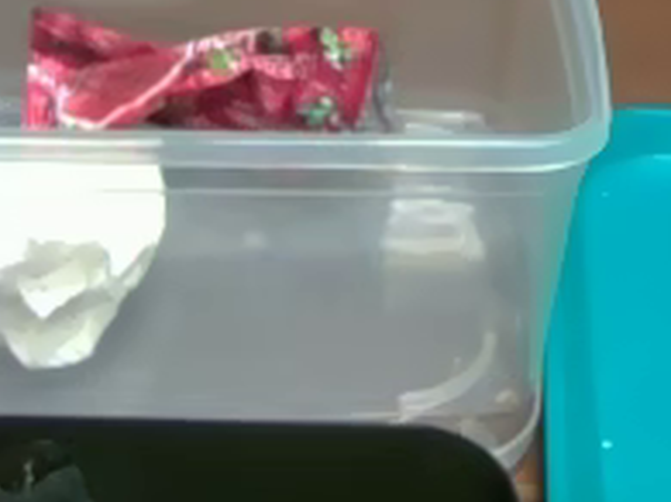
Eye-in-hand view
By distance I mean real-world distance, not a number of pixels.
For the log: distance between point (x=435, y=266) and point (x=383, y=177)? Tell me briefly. About 3.2cm, straight-line.
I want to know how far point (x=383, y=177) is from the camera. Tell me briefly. Roughly 25.2cm.
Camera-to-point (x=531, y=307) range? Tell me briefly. Point (x=531, y=307) sits about 28.7cm away.
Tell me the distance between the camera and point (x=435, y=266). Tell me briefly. It's about 27.4cm away.
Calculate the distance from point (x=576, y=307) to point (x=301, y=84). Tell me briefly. approx 11.4cm
